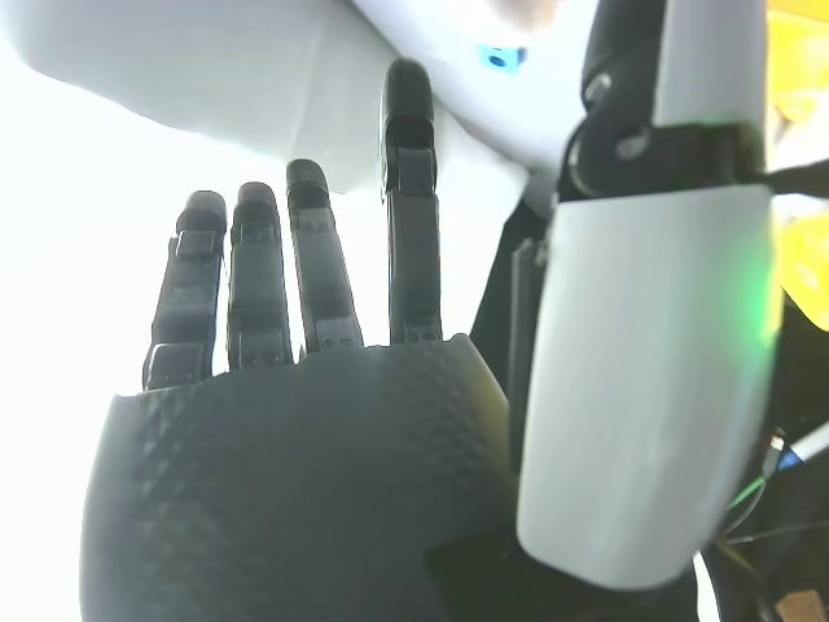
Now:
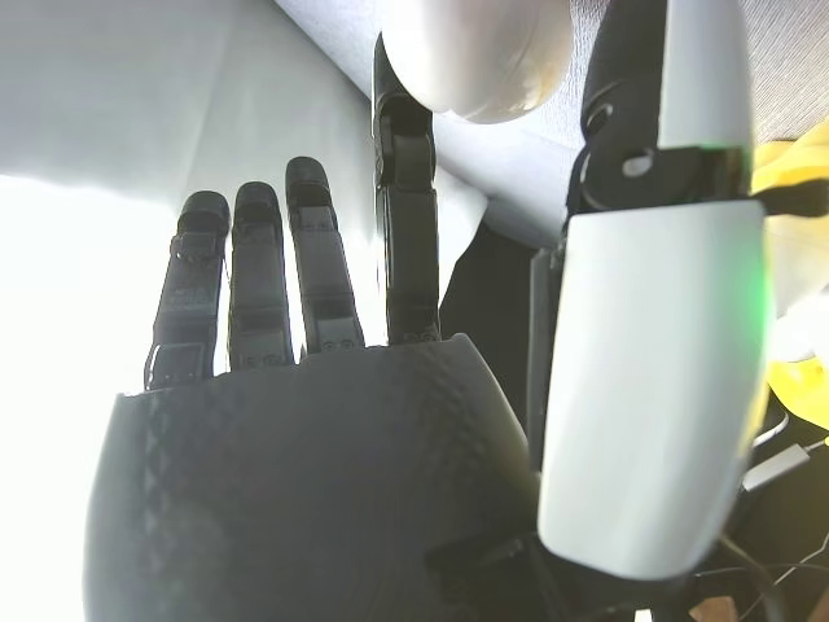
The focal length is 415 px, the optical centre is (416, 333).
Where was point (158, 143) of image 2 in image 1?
[270, 137]
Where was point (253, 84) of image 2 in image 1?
[335, 94]
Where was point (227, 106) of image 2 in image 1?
[317, 111]
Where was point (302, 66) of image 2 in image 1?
[370, 79]
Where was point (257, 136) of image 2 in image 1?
[338, 134]
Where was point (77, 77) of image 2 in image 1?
[219, 89]
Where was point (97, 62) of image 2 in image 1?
[232, 78]
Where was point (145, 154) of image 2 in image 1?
[262, 146]
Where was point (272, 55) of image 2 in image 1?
[348, 71]
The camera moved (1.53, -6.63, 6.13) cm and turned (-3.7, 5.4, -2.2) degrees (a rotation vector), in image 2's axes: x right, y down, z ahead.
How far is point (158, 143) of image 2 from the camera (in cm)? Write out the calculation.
In image 1: (270, 137)
Lens distortion: too large to triangulate
Estimated depth ≈ 23.8 cm
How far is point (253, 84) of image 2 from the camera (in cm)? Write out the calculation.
In image 1: (335, 94)
Lens distortion: too large to triangulate
Estimated depth ≈ 27.0 cm
